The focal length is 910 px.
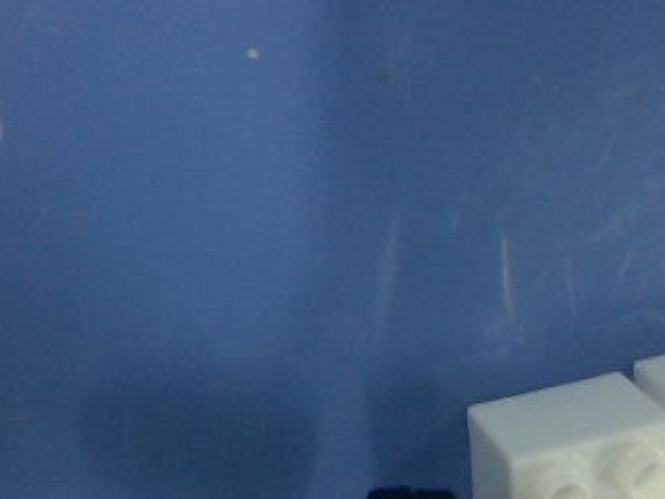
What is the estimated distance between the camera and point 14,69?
0.443 ft

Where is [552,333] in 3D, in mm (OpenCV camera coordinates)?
(42, 16, 173)

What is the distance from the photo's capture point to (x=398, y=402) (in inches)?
6.64

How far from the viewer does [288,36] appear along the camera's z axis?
0.471 ft

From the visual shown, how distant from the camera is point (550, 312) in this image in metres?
0.171

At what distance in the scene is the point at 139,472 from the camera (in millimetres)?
160

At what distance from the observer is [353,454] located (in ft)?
0.556

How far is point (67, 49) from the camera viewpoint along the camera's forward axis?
136 mm

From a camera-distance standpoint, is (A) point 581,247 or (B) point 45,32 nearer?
(B) point 45,32

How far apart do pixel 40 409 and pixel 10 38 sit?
61 millimetres

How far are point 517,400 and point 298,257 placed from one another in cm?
5.1

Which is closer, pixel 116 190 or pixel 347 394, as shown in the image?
pixel 116 190

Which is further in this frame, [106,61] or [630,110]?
[630,110]

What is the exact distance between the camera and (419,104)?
15.2 centimetres

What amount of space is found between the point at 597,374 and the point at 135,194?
0.315 ft

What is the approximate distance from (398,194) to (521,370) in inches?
1.75

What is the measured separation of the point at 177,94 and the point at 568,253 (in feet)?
0.254

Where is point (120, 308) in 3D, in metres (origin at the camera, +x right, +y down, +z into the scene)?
(-0.035, 0.010, 0.150)

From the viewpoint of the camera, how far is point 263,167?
149 millimetres

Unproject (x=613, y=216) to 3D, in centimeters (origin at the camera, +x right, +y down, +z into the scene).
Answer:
(5.2, -0.6, 16.8)

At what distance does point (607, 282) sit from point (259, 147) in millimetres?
73
